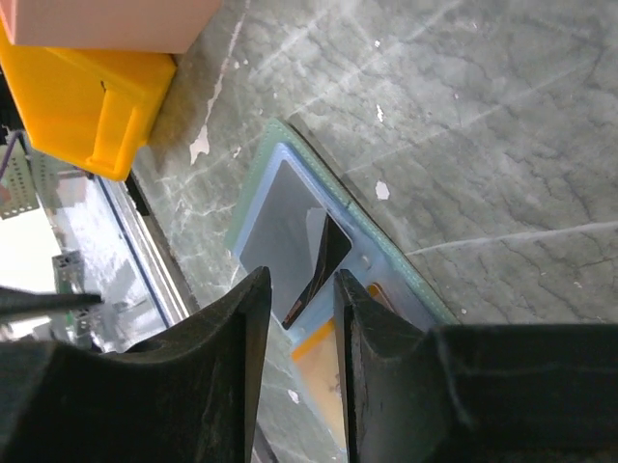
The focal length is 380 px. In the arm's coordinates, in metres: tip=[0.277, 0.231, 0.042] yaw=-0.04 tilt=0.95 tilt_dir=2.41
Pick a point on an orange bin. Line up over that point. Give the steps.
Orange bin: at (89, 103)
Where the gripper would land: (351, 254)
Error right in the picture: about -0.264 m
Error up in the picture: about 0.061 m
Picture right, in the arm's axes = (cos(yaw), sin(yaw)) = (cos(-0.04), sin(-0.04)) = (0.999, -0.040)
Picture up, in the arm's axes = (-sin(yaw), cos(yaw)) = (0.040, 0.999)
Move = error right * picture right + error up * picture up = -0.264 * (0.999, -0.040) + 0.061 * (0.040, 0.999) = (-0.261, 0.071) m
Target = tip + move = (0.277, 0.231) + (-0.261, 0.071) = (0.016, 0.302) m
Length of the move = sqrt((-0.261)^2 + 0.071^2) = 0.270 m
Lined up before the move (within 0.02 m)? 0.270 >= 0.02, so no
